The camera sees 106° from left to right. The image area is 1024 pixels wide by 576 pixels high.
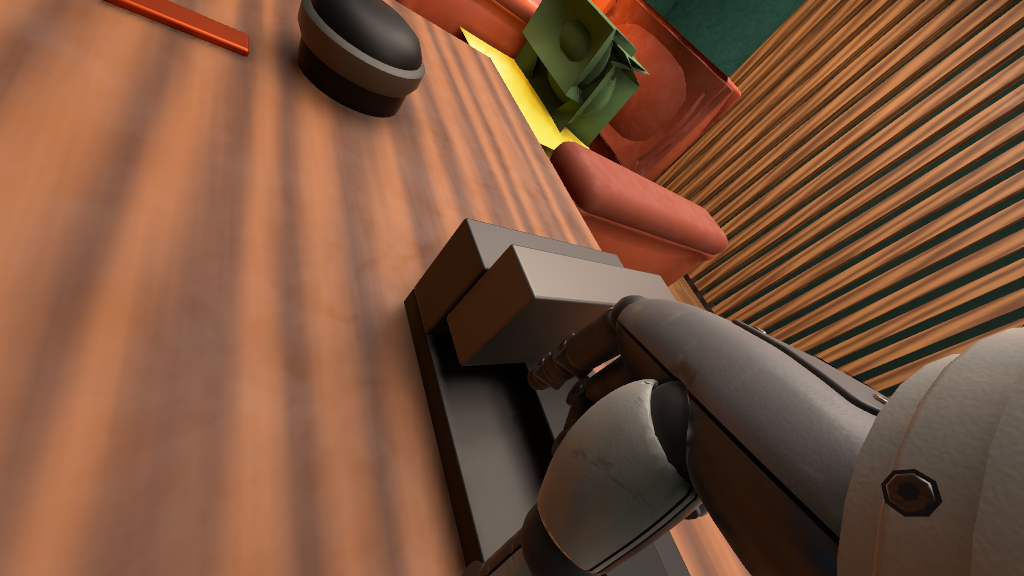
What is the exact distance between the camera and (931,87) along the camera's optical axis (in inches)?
90.71

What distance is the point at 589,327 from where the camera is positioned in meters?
0.132

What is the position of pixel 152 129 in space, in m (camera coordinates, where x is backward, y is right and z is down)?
(-0.250, -0.232, -0.102)

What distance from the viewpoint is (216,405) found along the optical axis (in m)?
0.184

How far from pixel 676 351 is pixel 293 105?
15.51 inches

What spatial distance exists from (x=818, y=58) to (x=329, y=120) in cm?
358.6

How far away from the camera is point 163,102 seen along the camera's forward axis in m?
0.268

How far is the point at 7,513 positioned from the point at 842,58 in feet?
12.453

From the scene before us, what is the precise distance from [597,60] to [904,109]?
2349mm

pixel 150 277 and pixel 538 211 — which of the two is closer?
pixel 150 277

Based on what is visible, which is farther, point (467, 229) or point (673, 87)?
point (673, 87)

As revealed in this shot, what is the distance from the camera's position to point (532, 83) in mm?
1755

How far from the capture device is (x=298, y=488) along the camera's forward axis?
18.3cm

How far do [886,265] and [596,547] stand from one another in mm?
3306

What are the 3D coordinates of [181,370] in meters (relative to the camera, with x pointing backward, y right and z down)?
(-0.184, -0.157, 0.039)

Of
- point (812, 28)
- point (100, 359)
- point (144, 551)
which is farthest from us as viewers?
point (812, 28)

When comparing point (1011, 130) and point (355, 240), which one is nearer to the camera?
point (355, 240)

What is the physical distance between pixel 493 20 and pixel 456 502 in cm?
192.6

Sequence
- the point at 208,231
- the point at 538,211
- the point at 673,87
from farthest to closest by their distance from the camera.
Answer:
the point at 673,87 > the point at 538,211 > the point at 208,231

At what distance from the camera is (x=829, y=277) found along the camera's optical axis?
2.627m

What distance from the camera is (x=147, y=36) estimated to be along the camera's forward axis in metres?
0.294

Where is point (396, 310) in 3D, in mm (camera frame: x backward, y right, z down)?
(-279, -83, 16)

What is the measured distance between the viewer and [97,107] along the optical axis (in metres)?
0.237
